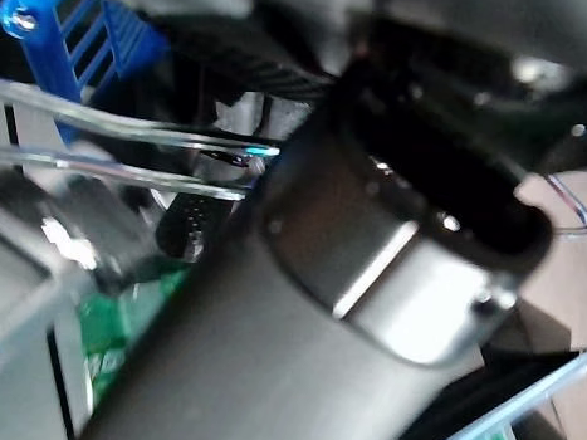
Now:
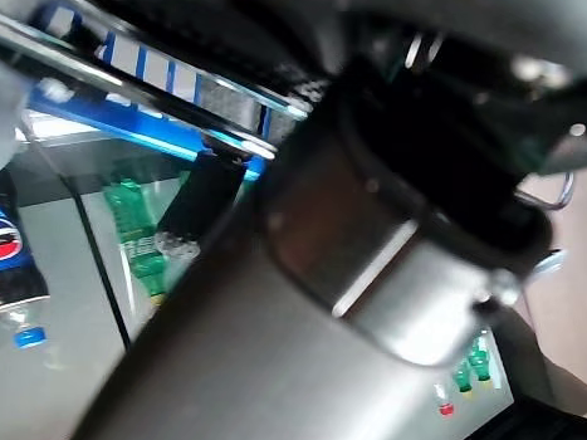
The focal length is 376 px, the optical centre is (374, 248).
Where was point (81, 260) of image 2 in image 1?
[36, 379]
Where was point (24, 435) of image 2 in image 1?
out of view
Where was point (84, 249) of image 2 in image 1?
[43, 365]
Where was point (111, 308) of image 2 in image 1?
[64, 437]
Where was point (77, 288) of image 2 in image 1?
[27, 413]
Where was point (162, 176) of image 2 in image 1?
[141, 280]
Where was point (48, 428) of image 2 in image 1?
out of view
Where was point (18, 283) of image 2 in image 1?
out of view
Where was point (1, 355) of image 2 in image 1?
out of view
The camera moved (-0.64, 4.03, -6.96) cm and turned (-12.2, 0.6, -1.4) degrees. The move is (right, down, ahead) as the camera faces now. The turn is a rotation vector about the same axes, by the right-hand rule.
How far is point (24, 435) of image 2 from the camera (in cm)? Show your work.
In image 1: out of view, so can't triangulate
Estimated depth ~ 56.9 cm
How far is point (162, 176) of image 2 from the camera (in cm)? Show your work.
In image 1: (141, 280)
Lens distortion: small
With the camera's turn undone = (141, 280) rotated by (12.2, -0.6, 1.4) degrees = (134, 194)
Shift in x = 134 - 162 = -28 px
Pixels from centre = 134 - 374 = -240 px
Depth = (focal length * move right - pixels from centre * move ahead) / shift = (376 * (-0.64) - (-240) * (-6.96)) / (-28) = (-240.64 - 1670.4) / (-28) = -1911.04 / (-28) = 68.3 cm
